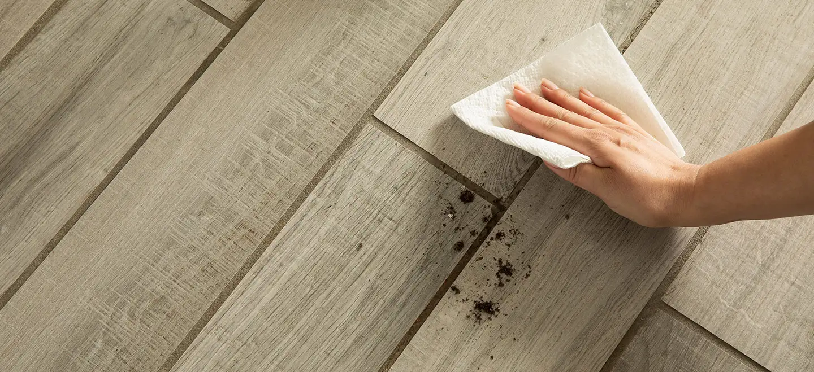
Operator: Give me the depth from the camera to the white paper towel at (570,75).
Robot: Maybe 0.627 m.
